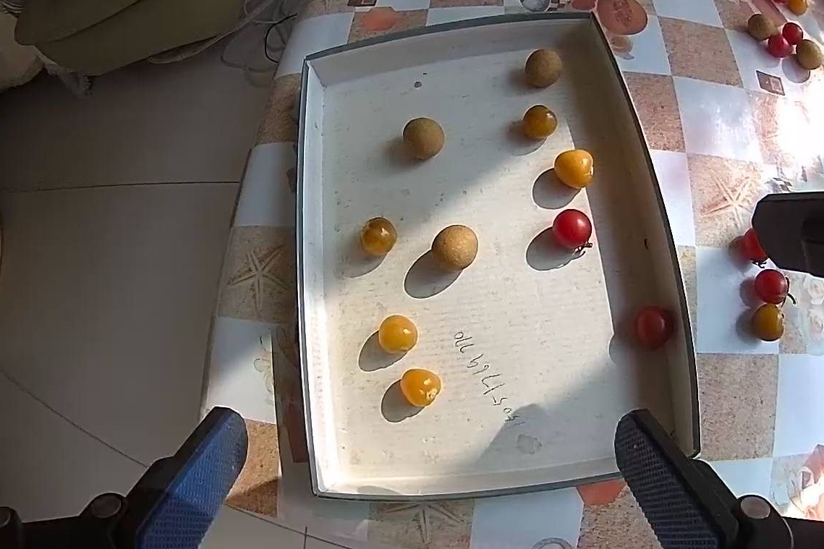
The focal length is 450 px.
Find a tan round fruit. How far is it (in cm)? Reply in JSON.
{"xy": [455, 247], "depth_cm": 24.2}
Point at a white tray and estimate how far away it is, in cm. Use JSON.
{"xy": [548, 322], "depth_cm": 24.7}
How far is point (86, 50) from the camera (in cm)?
95.4
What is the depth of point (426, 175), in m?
0.280
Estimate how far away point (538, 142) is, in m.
0.272
